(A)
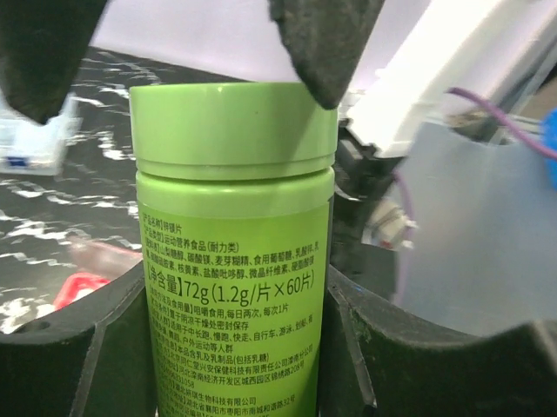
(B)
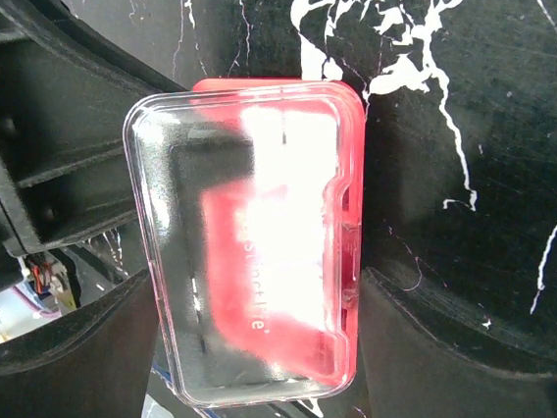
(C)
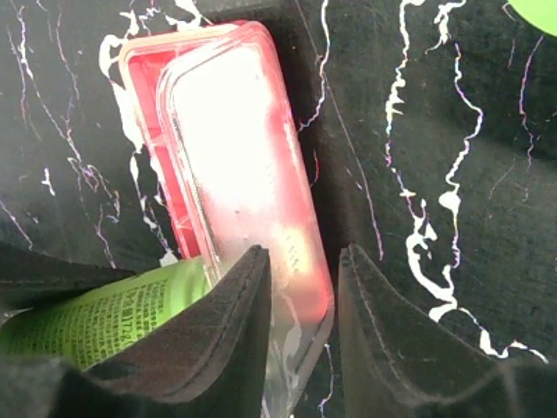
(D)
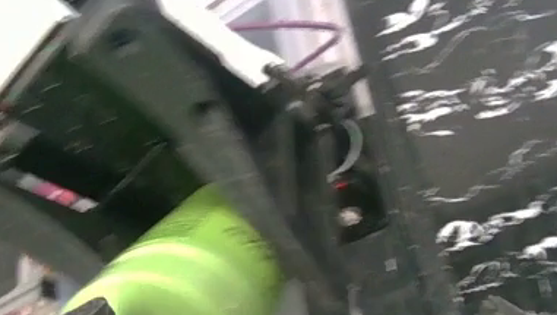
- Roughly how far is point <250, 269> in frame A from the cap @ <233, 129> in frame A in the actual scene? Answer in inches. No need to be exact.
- 1 in
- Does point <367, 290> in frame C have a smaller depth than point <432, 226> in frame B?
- yes
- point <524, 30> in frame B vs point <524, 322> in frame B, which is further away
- point <524, 322> in frame B
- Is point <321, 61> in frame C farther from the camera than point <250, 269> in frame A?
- yes
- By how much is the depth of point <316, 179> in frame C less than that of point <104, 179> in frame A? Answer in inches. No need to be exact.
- 11 in
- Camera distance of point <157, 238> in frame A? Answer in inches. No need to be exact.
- 3 in
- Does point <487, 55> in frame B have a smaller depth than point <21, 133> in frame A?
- yes
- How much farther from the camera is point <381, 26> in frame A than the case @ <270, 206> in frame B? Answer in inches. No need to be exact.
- 20 in
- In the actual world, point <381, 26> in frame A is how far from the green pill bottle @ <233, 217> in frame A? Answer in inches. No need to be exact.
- 26 in
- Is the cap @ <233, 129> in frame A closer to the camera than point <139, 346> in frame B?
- yes
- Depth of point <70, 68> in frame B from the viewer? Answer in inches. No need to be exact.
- 5 in
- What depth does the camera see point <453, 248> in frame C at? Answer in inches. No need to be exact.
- 8 in
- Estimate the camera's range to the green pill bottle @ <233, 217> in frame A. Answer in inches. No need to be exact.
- 3 in
